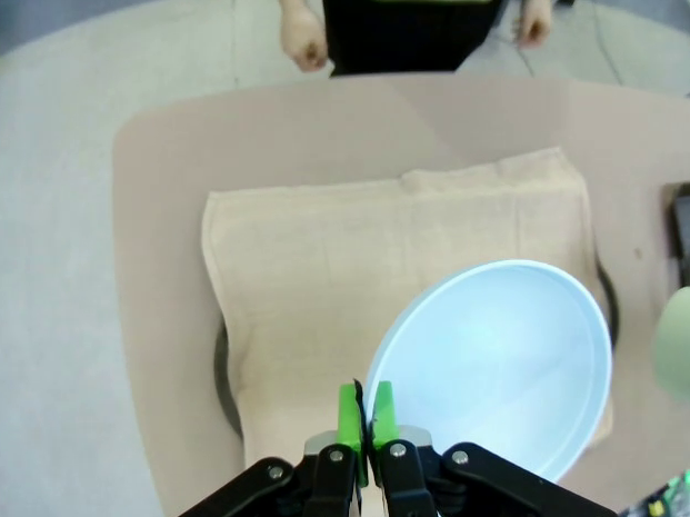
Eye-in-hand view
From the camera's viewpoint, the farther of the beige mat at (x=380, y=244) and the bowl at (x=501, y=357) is the beige mat.
